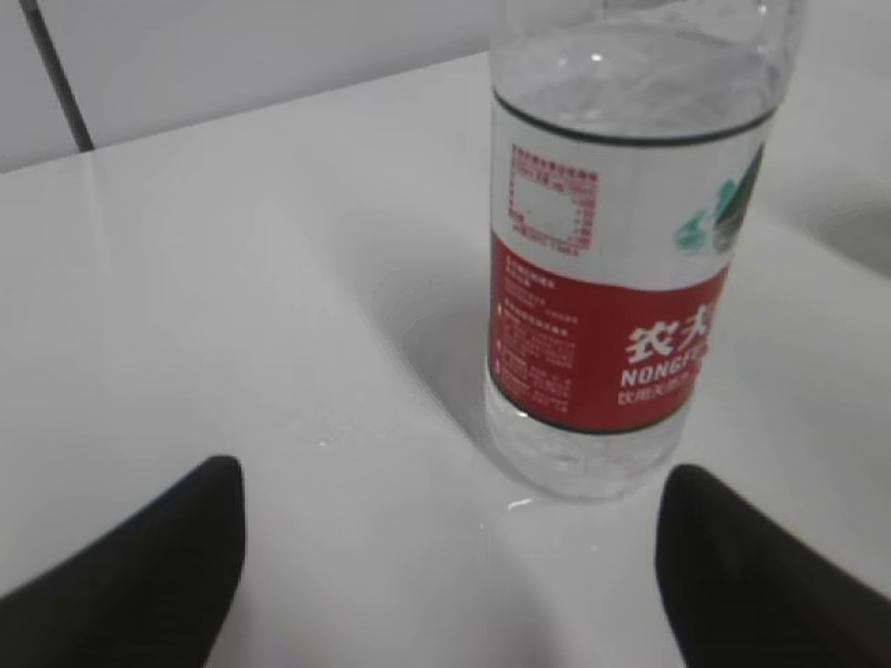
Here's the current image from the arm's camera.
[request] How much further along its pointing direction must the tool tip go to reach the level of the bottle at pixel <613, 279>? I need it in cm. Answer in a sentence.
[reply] Depth-wise, along the approach, the bottle at pixel <613, 279> lies in front of the fingers by 4.1 cm.
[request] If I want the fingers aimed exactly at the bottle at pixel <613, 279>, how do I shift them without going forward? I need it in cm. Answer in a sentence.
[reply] The alignment correction needed for the bottle at pixel <613, 279> in the tool frame is 3.4 cm to the right and 2.6 cm up.
